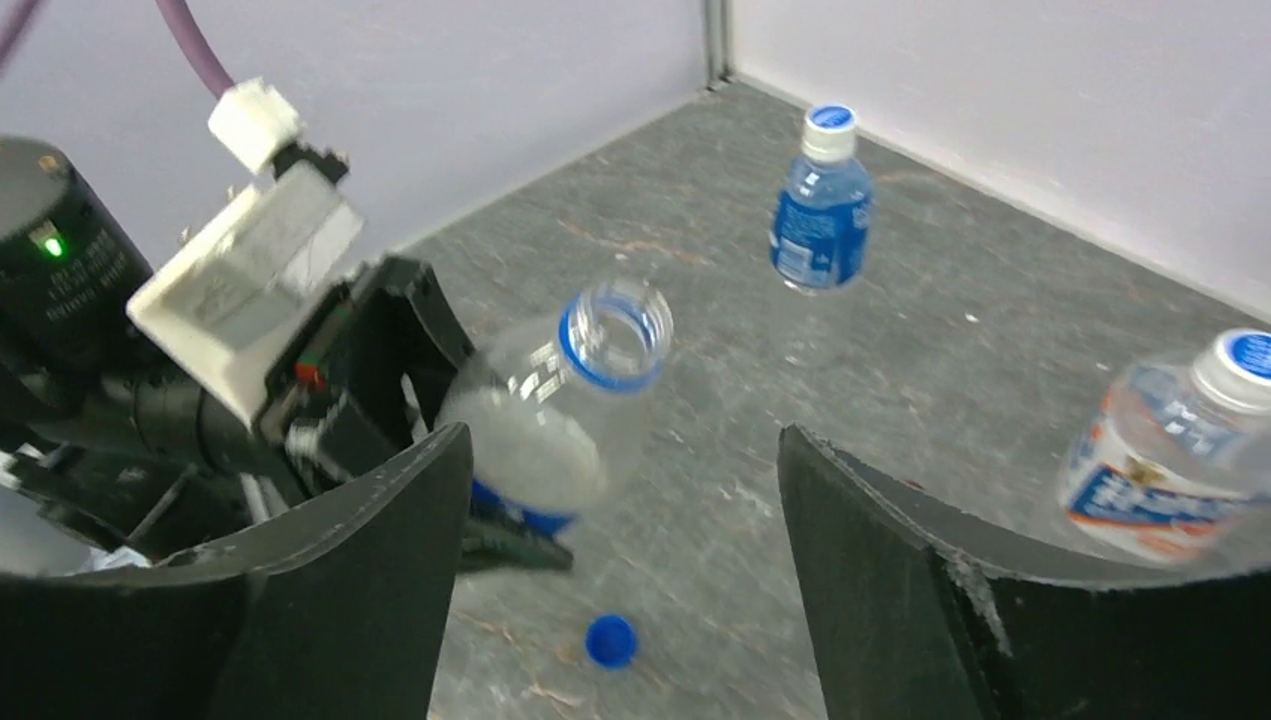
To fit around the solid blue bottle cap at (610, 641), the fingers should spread 3.3 cm.
